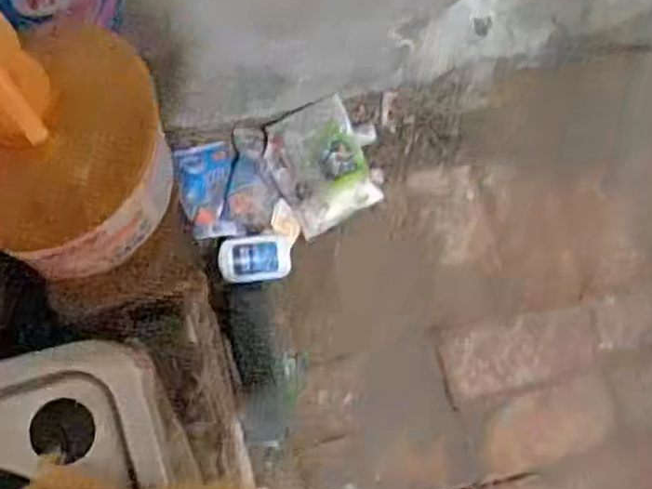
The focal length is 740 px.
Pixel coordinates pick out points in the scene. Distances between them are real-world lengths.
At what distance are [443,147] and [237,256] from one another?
358 millimetres

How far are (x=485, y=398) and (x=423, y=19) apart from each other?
549 millimetres

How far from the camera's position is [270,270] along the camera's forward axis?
3.474ft

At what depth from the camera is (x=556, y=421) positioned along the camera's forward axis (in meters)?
1.087

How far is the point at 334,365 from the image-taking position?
1.074 meters

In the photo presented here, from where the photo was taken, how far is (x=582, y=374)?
43.05 inches

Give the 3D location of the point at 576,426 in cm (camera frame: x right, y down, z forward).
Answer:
(35.1, 25.5, 108.3)

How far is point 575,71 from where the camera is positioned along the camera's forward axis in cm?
118.4

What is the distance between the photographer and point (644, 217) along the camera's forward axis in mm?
1192

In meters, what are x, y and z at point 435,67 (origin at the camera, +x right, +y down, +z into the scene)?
(0.166, -0.269, 1.127)

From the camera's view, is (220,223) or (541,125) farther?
(541,125)

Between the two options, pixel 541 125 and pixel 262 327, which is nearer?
pixel 262 327

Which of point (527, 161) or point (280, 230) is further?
point (527, 161)

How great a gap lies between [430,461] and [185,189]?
20.46 inches

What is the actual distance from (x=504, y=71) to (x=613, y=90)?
188mm

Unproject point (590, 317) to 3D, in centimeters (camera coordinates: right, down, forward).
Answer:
(38.9, 10.7, 113.2)

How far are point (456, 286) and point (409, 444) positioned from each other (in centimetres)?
23.9

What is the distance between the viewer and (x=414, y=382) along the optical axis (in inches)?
43.07

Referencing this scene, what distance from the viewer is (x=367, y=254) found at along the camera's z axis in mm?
1100

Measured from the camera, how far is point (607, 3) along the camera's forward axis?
1169 mm

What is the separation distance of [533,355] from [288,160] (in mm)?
453
